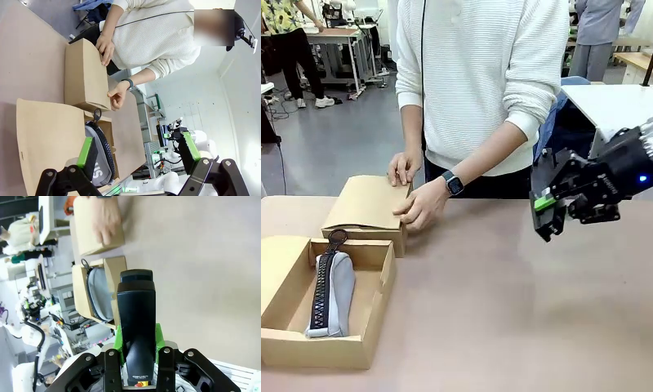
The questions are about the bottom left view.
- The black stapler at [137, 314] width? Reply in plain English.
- Looks like 26 mm.
